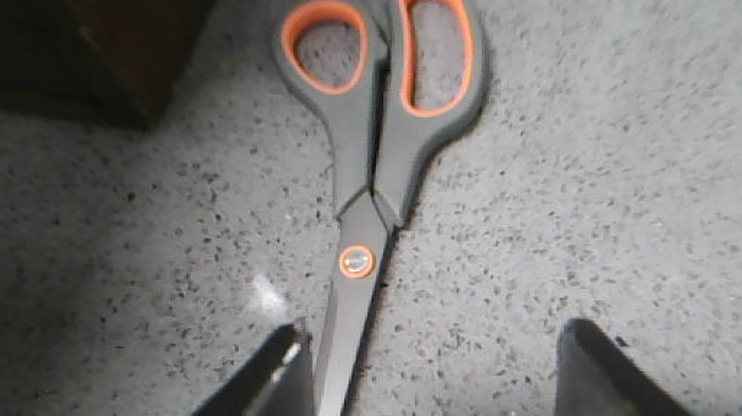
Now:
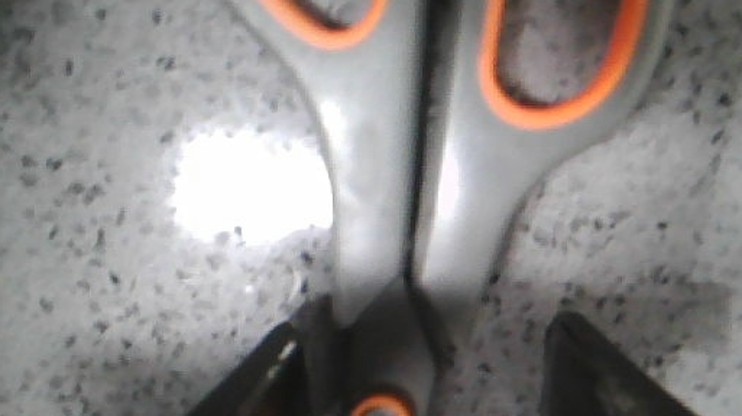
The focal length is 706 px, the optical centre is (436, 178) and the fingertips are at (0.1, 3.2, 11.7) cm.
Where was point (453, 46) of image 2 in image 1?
[389, 92]
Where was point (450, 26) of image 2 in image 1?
[387, 88]
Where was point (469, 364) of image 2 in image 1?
[407, 248]
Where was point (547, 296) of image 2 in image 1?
[447, 210]
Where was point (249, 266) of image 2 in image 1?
[289, 206]
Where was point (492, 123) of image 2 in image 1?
[407, 115]
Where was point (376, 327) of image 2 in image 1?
[354, 213]
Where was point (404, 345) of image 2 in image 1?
[369, 221]
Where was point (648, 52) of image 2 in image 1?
[475, 86]
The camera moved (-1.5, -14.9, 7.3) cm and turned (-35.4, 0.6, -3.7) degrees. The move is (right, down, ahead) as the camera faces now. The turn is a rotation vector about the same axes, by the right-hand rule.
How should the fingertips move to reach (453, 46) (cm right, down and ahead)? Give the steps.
Same point in image 1: (389, 92)
Lens distortion: small
With the camera's turn undone = (389, 92) rotated by (35.4, -0.6, 3.7) degrees = (389, -470)
Shift in y = -470 - 46 = -516 px
Pixels from centre = -470 - 178 = -648 px
Depth = (focal length * move down - pixels from centre * move ahead) / shift = (706 * (-14.9) - (-648) * 7.3) / (-516) = (-10519.4 - (-4730.4)) / (-516) = -5789 / (-516) = 11.2 cm
Right of the camera = (x - centre x) * depth / focal length = (453 - 436) * 11.2 / 706 = 0.3 cm
Down from the camera = (y - centre y) * depth / focal length = (46 - 178) * 11.2 / 706 = -2.1 cm
Offset = (right, down, depth) - fingertips = (0.3, -2.1, 11.2) - (0.1, 3.2, 11.7) = (0.2, -5.3, -0.5) cm
Is that point where the fingertips would close? no
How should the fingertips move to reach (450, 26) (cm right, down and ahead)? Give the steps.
Same point in image 1: (387, 88)
Lens distortion: small
With the camera's turn undone = (387, 88) rotated by (35.4, -0.6, 3.7) degrees = (387, -478)
Shift in y = -478 - 26 = -504 px
Pixels from centre = -478 - 178 = -656 px
Depth = (focal length * move down - pixels from centre * move ahead) / shift = (706 * (-14.9) - (-656) * 7.3) / (-504) = (-10519.4 - (-4788.8)) / (-504) = -5730.6 / (-504) = 11.4 cm
Right of the camera = (x - centre x) * depth / focal length = (450 - 436) * 11.4 / 706 = 0.2 cm
Down from the camera = (y - centre y) * depth / focal length = (26 - 178) * 11.4 / 706 = -2.5 cm
Offset = (right, down, depth) - fingertips = (0.2, -2.5, 11.4) - (0.1, 3.2, 11.7) = (0.1, -5.7, -0.3) cm
Is that point where the fingertips would close? no
